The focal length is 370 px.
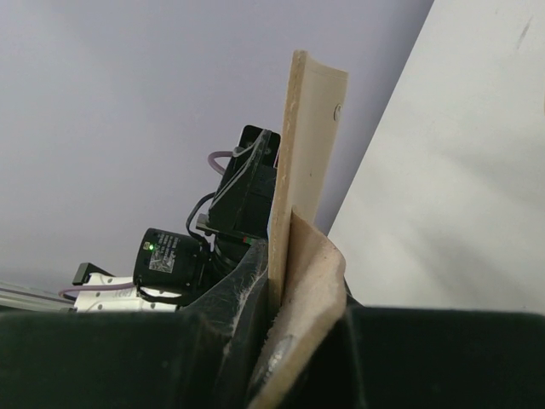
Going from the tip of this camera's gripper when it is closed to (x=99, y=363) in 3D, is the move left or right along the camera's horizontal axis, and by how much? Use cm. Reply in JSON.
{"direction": "left", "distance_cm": 1.8}

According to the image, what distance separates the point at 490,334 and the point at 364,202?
652mm

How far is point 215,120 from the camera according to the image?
0.73 metres

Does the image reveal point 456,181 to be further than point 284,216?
Yes

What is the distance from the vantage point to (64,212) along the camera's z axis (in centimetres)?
77.4

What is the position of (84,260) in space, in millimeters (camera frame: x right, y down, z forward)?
(-409, 122, 815)

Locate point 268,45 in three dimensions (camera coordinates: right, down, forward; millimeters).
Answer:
(-6, -296, 682)

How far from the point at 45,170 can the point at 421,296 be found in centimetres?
71.8

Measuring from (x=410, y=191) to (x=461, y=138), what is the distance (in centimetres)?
10.6

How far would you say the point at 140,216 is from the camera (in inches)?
31.05

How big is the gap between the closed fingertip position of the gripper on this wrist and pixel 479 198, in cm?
33.1

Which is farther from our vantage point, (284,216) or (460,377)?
(284,216)

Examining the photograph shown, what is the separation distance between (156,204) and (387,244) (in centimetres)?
48.3

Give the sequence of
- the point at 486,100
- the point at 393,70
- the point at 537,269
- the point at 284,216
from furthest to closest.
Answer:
the point at 393,70, the point at 486,100, the point at 537,269, the point at 284,216

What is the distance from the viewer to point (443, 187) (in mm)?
457

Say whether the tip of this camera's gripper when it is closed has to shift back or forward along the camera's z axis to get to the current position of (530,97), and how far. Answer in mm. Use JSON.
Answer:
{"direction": "forward", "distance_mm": 210}

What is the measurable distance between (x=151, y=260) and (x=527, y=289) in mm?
333

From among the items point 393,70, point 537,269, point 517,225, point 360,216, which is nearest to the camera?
point 537,269

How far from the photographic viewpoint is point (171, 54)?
675mm

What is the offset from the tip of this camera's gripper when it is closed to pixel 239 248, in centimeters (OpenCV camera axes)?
(-3.0, 1.8, 15.1)

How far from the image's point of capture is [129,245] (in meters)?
0.81

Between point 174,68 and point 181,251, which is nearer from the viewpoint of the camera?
point 181,251

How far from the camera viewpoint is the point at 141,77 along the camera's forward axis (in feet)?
2.25

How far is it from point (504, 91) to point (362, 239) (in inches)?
12.48

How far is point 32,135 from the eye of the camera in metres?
0.71

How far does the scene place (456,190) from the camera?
430 millimetres

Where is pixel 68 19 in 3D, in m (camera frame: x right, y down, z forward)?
(-0.351, -0.320, 0.640)
